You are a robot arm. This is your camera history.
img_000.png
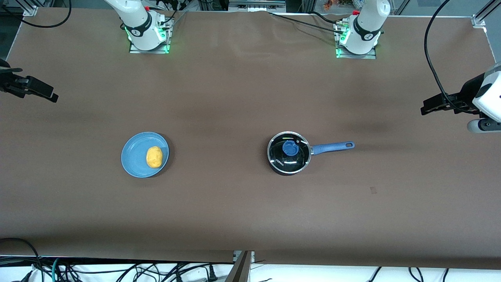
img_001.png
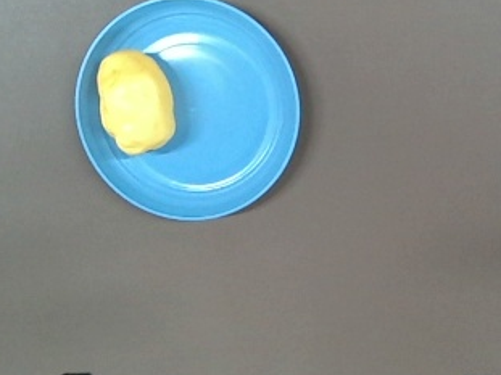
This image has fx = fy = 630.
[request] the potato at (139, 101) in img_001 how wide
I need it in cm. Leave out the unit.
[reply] 6.1
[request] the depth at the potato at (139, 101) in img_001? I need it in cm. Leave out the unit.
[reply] 51.8
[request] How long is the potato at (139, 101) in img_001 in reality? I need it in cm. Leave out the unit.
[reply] 8.7
